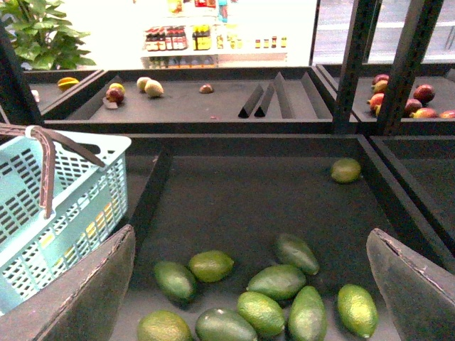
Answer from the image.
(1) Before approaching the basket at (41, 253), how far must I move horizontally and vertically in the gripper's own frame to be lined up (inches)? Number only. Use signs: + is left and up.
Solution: [11.3, -9.6]
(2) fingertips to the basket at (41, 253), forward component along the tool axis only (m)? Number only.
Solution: 0.226
